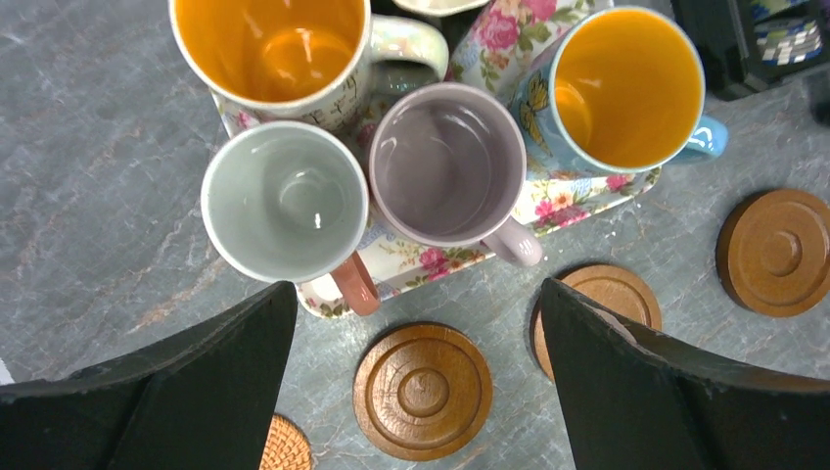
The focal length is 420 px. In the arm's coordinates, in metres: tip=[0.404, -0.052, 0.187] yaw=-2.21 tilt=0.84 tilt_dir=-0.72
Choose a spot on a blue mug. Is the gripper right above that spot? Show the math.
Blue mug: pixel (626, 88)
Going straight down, the gripper lands at: (397, 250)
Gap right in the picture ≈ 0.146 m
Gap up in the picture ≈ 0.106 m
Picture right, in the arm's axes = (cos(yaw), sin(yaw)) = (cos(-2.21), sin(-2.21)) = (-0.597, -0.803)
Picture up, in the arm's axes = (-sin(yaw), cos(yaw)) = (0.803, -0.597)
Move = gap right × picture right + gap up × picture up = 0.146 × (-0.597, -0.803) + 0.106 × (0.803, -0.597) = (-0.002, -0.181) m
Target = tip + move = (0.404, -0.052) + (-0.002, -0.181) = (0.402, -0.233) m
Distance to move = √((-0.002)² + (-0.181)²) = 0.181 m
Lined up (within 0.02 m)? 0.181 ≥ 0.02, so no
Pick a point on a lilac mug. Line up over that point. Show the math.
Lilac mug: pixel (444, 162)
Going straight down, the gripper lands at: (397, 250)
Gap right in the picture ≈ 0.035 m
Gap up in the picture ≈ 0.065 m
Picture right, in the arm's axes = (cos(yaw), sin(yaw)) = (cos(-2.21), sin(-2.21)) = (-0.597, -0.803)
Picture up, in the arm's axes = (-sin(yaw), cos(yaw)) = (0.803, -0.597)
Move = gap right × picture right + gap up × picture up = 0.035 × (-0.597, -0.803) + 0.065 × (0.803, -0.597) = (0.031, -0.067) m
Target = tip + move = (0.404, -0.052) + (0.031, -0.067) = (0.435, -0.119) m
Distance to move = √(0.031² + (-0.067)²) = 0.074 m
Already lined up (within 0.02 m)? 0.074 ≥ 0.02, so no
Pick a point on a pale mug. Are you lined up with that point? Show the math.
Pale mug: pixel (285, 201)
Going straight down, the gripper lands at: (397, 250)
Gap right in the picture ≈ -0.080 m
Gap up in the picture ≈ 0.037 m
Picture right, in the arm's axes = (cos(yaw), sin(yaw)) = (cos(-2.21), sin(-2.21)) = (-0.597, -0.803)
Picture up, in the arm's axes = (-sin(yaw), cos(yaw)) = (0.803, -0.597)
Move = gap right × picture right + gap up × picture up = -0.080 × (-0.597, -0.803) + 0.037 × (0.803, -0.597) = (0.077, 0.042) m
Target = tip + move = (0.404, -0.052) + (0.077, 0.042) = (0.481, -0.010) m
Distance to move = √(0.077² + 0.042²) = 0.088 m
Lined up (within 0.02 m)? 0.088 ≥ 0.02, so no
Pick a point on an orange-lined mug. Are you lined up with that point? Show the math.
Orange-lined mug: pixel (268, 44)
Going straight down, the gripper lands at: (397, 250)
Gap right in the picture ≈ -0.087 m
Gap up in the picture ≈ 0.144 m
Picture right, in the arm's axes = (cos(yaw), sin(yaw)) = (cos(-2.21), sin(-2.21)) = (-0.597, -0.803)
Picture up, in the arm's axes = (-sin(yaw), cos(yaw)) = (0.803, -0.597)
Move = gap right × picture right + gap up × picture up = -0.087 × (-0.597, -0.803) + 0.144 × (0.803, -0.597) = (0.168, -0.016) m
Target = tip + move = (0.404, -0.052) + (0.168, -0.016) = (0.572, -0.068) m
Distance to move = √(0.168² + (-0.016)²) = 0.169 m
Lined up (within 0.02 m)? 0.169 ≥ 0.02, so no
